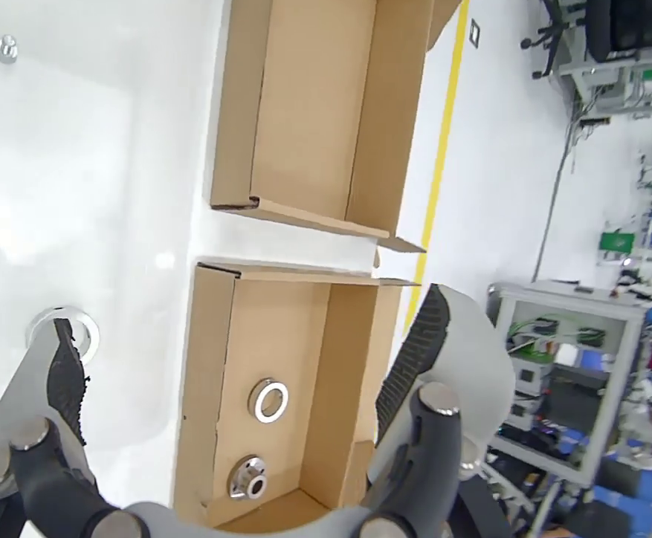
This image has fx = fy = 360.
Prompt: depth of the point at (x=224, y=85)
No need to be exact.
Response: 12 inches

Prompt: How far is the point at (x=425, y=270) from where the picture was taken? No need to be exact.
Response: 88 inches

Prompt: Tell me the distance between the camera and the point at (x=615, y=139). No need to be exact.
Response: 207 inches

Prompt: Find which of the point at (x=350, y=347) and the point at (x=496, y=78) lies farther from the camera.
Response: the point at (x=496, y=78)

